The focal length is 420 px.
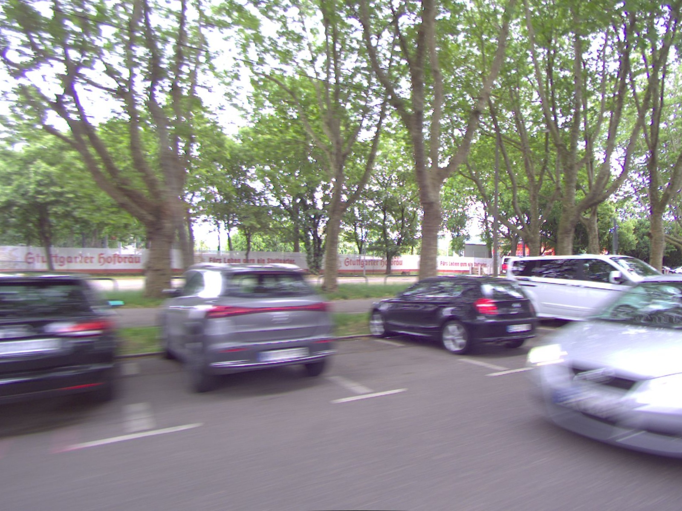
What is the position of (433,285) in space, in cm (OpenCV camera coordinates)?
(192, 59, 857)

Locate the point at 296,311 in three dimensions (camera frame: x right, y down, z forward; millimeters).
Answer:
(-550, 685, 5312)

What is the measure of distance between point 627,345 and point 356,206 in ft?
163

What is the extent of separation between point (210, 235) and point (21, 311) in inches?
1558

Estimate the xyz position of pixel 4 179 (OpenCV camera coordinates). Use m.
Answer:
(-22.38, -4.88, 29.14)

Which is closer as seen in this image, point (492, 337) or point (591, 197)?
point (492, 337)

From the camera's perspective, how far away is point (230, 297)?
5038 millimetres

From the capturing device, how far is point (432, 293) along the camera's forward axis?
8.48 metres

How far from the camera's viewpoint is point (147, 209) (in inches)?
625

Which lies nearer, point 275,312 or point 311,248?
point 275,312

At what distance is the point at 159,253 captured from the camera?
630 inches

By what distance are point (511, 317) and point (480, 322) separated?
613 millimetres

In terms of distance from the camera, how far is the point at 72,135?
1370 cm

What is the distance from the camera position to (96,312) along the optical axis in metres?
4.43

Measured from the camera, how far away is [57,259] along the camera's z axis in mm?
34282

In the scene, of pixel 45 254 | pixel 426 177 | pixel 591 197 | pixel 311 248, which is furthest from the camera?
pixel 311 248

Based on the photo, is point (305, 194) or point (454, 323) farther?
point (305, 194)

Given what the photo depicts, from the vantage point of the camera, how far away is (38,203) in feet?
105

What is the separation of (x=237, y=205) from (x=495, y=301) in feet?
112

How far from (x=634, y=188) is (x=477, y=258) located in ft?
64.3

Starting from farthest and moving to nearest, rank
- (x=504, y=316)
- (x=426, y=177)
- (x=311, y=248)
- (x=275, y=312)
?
(x=311, y=248) > (x=426, y=177) > (x=504, y=316) > (x=275, y=312)

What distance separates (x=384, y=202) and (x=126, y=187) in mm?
32178

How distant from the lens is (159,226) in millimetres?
15977
